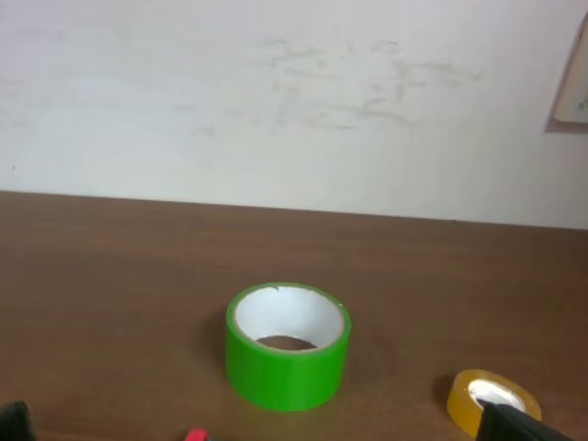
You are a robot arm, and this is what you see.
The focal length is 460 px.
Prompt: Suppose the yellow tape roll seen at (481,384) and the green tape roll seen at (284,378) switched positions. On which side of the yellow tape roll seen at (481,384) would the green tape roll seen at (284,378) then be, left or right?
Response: right

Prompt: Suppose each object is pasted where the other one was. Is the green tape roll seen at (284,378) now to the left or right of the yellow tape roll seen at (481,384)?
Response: right

